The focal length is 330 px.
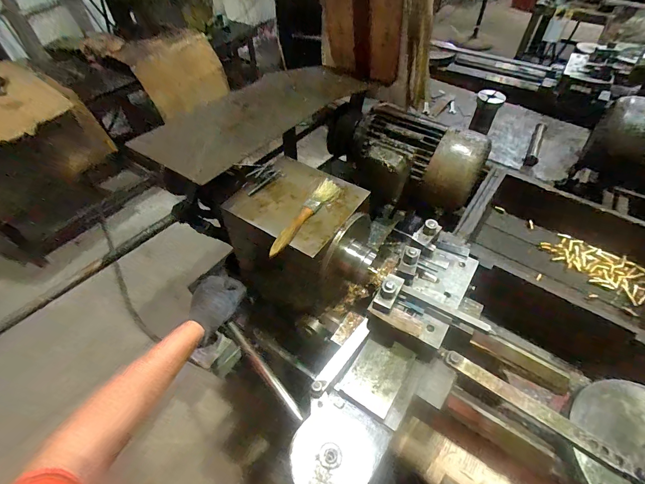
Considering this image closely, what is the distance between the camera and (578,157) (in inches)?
32.98

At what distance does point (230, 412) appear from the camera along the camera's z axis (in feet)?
4.12

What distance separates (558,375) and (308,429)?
0.39m

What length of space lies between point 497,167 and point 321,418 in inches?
27.76

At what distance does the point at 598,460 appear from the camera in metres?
0.41

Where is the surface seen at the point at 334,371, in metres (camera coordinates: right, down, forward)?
(0.017, 0.180, 0.453)

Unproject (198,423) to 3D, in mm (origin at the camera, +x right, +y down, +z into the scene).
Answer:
(-460, 676, 1215)

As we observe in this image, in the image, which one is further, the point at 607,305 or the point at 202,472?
the point at 202,472

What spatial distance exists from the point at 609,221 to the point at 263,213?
80.5 centimetres

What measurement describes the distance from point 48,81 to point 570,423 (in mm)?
2071

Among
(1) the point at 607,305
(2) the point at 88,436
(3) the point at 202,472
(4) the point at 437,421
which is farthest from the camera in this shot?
(3) the point at 202,472

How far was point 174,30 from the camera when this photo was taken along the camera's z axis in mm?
1735

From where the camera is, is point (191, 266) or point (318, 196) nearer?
point (318, 196)

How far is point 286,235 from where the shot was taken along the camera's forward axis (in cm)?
43.3

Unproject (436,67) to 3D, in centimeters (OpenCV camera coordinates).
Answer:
(41.0, -62.3, 117.0)

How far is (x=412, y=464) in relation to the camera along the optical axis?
524mm

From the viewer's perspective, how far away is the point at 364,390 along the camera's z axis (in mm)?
447

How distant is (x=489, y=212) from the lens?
2.725 ft

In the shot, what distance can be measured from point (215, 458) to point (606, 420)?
3.879 feet

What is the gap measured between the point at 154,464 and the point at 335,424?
3.391 ft

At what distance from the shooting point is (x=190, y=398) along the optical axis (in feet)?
4.07

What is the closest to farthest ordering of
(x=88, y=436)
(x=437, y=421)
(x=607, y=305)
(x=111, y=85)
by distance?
(x=88, y=436)
(x=437, y=421)
(x=607, y=305)
(x=111, y=85)

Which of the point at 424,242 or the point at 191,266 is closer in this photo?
the point at 424,242
